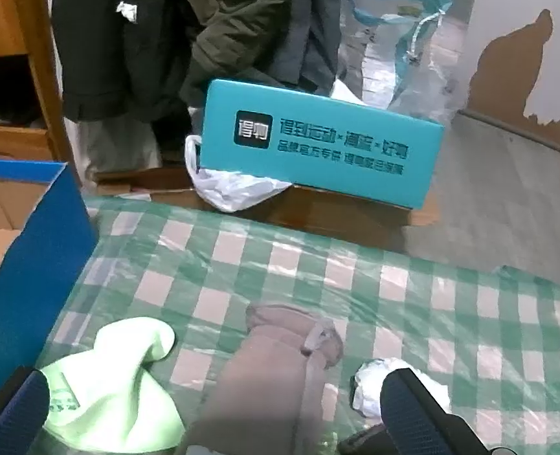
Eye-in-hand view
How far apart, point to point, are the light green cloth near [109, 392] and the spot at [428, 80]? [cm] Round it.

58 cm or so.

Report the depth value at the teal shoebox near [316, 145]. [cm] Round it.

Depth: 56 cm.

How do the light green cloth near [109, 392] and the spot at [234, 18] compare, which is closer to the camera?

The nearer one is the light green cloth near [109, 392].

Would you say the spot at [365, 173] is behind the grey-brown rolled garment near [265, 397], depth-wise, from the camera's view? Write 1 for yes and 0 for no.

1

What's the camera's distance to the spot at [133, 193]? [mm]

Roughly 838 mm.

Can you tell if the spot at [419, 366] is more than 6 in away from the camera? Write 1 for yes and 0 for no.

1

